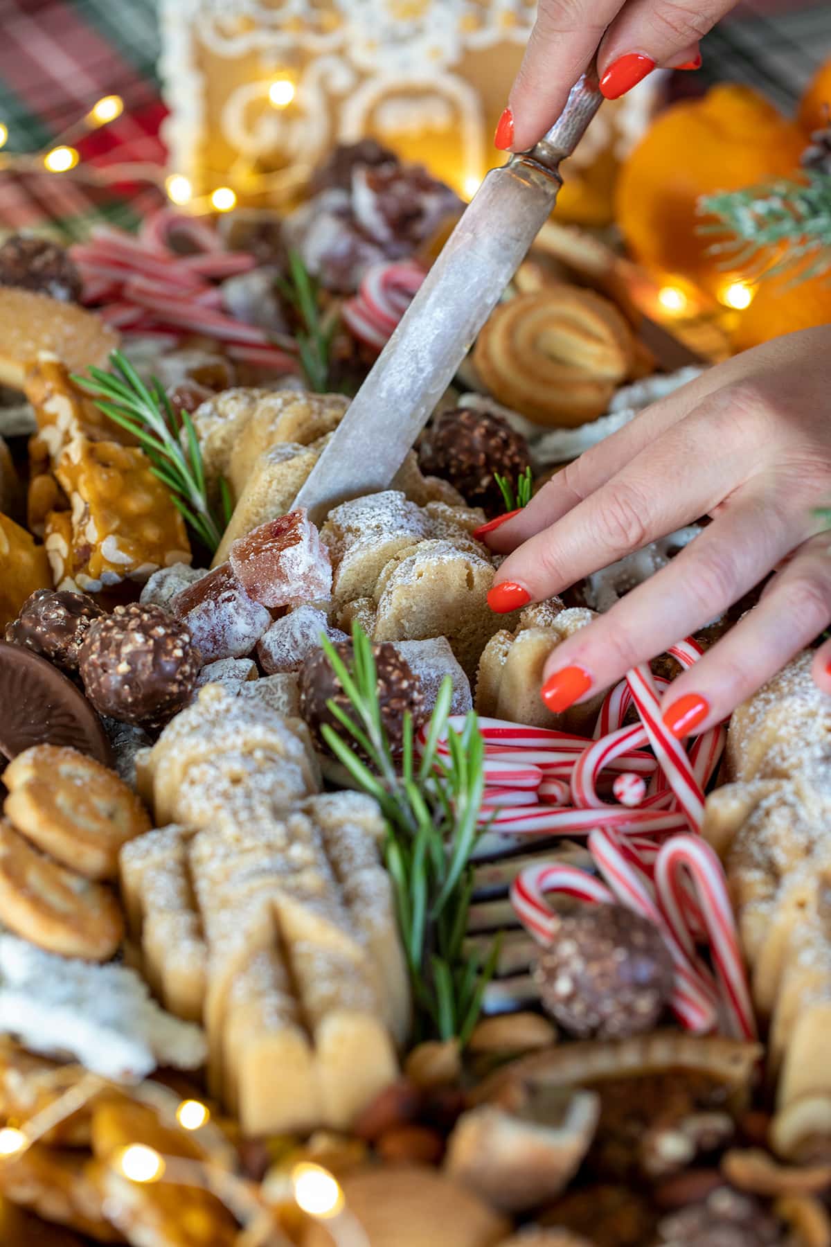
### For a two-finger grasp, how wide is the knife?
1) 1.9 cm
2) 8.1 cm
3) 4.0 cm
1) 1.9 cm

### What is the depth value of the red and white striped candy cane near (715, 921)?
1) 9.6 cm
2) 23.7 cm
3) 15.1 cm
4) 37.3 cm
4) 37.3 cm

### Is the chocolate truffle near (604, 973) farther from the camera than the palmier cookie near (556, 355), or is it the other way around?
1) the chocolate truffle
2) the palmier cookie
2) the palmier cookie

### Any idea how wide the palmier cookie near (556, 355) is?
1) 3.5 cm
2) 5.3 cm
2) 5.3 cm

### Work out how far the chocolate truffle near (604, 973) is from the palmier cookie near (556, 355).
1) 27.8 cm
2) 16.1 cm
1) 27.8 cm

